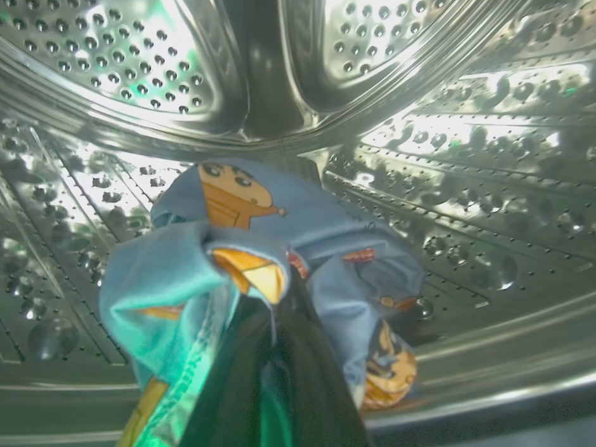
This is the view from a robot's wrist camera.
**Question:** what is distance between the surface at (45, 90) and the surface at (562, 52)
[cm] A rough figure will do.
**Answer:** 41

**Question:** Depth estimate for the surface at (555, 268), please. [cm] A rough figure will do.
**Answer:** 19

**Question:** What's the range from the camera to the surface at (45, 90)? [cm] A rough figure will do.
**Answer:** 26

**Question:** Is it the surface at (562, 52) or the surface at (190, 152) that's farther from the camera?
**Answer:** surface at (190, 152)

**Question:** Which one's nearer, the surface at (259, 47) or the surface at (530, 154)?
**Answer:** surface at (530, 154)

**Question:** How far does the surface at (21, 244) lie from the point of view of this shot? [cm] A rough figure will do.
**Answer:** 20

